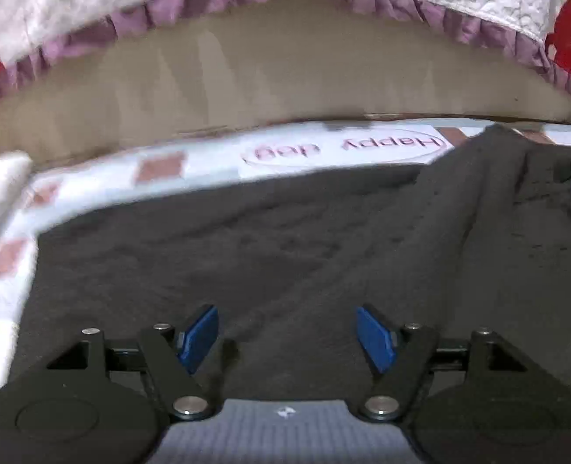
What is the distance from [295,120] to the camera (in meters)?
0.470

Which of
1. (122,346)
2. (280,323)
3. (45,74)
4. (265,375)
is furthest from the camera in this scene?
(45,74)

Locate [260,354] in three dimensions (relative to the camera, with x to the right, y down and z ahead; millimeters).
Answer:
(-15, 76, 191)

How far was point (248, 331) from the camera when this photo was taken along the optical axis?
0.207m

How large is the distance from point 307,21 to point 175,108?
0.751 ft

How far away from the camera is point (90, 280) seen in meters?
0.247

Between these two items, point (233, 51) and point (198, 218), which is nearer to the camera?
point (198, 218)

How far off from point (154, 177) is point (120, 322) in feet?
0.693

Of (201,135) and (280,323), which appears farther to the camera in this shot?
(201,135)

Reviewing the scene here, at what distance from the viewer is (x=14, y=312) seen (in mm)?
224

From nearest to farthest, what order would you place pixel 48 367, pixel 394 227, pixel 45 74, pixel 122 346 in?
pixel 48 367
pixel 122 346
pixel 394 227
pixel 45 74

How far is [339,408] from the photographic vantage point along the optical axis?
0.060 metres

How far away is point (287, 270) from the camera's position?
251mm

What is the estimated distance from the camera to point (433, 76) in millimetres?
432

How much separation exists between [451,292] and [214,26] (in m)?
0.418

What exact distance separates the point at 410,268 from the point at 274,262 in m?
0.106

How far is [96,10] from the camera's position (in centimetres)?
31.1

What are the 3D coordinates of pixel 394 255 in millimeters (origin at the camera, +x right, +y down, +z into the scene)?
(82, 17, 237)

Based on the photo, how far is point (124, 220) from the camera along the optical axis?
0.994ft

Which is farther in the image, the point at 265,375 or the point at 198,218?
the point at 198,218

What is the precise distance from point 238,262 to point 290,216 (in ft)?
0.220

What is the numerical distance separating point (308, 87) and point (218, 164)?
0.181 m

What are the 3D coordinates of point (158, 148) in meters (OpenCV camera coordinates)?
(-0.183, -0.121, 0.437)
